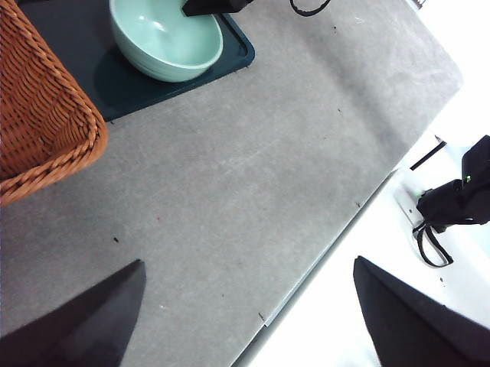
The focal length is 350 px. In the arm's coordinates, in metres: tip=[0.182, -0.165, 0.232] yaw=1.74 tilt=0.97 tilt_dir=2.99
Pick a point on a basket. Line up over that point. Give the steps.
Basket: at (53, 129)
Going straight down, the gripper lands at: (144, 341)
Gap right in the picture ≈ -0.108 m
Gap up in the picture ≈ 0.154 m
Picture right, in the arm's axes = (cos(yaw), sin(yaw)) = (cos(1.74), sin(1.74)) = (-0.168, 0.986)
Picture up, in the arm's axes = (-sin(yaw), cos(yaw)) = (-0.986, -0.168)
Move = gap right * picture right + gap up * picture up = -0.108 * (-0.168, 0.986) + 0.154 * (-0.986, -0.168) = (-0.134, -0.132) m
Goal = tip + move = (0.182, -0.165) + (-0.134, -0.132) = (0.048, -0.297) m
Length of the move = sqrt((-0.134)^2 + (-0.132)^2) = 0.188 m
Lined up before moving (within 0.02 m)? 0.188 >= 0.02, so no
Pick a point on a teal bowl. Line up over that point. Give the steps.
Teal bowl: at (172, 46)
Going straight down, the gripper lands at: (144, 341)
Gap right in the picture ≈ -0.023 m (measured in the arm's xy plane; from this camera angle, the point appears right of the landing spot)
Gap up in the picture ≈ 0.328 m
Picture right, in the arm's axes = (cos(yaw), sin(yaw)) = (cos(1.74), sin(1.74)) = (-0.168, 0.986)
Picture up, in the arm's axes = (-sin(yaw), cos(yaw)) = (-0.986, -0.168)
Move = gap right * picture right + gap up * picture up = -0.023 * (-0.168, 0.986) + 0.328 * (-0.986, -0.168) = (-0.320, -0.078) m
Goal = tip + move = (0.182, -0.165) + (-0.320, -0.078) = (-0.138, -0.243) m
Length of the move = sqrt((-0.320)^2 + (-0.078)^2) = 0.329 m
Lined up before moving (within 0.02 m)? 0.329 >= 0.02, so no
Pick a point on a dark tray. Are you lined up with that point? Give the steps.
Dark tray: at (73, 27)
Going straight down, the gripper lands at: (144, 341)
Gap right in the picture ≈ -0.127 m
Gap up in the picture ≈ 0.302 m
Picture right, in the arm's axes = (cos(yaw), sin(yaw)) = (cos(1.74), sin(1.74)) = (-0.168, 0.986)
Picture up, in the arm's axes = (-sin(yaw), cos(yaw)) = (-0.986, -0.168)
Move = gap right * picture right + gap up * picture up = -0.127 * (-0.168, 0.986) + 0.302 * (-0.986, -0.168) = (-0.276, -0.176) m
Goal = tip + move = (0.182, -0.165) + (-0.276, -0.176) = (-0.094, -0.341) m
Length of the move = sqrt((-0.276)^2 + (-0.176)^2) = 0.327 m
Lined up (within 0.02 m)? 0.327 >= 0.02, so no
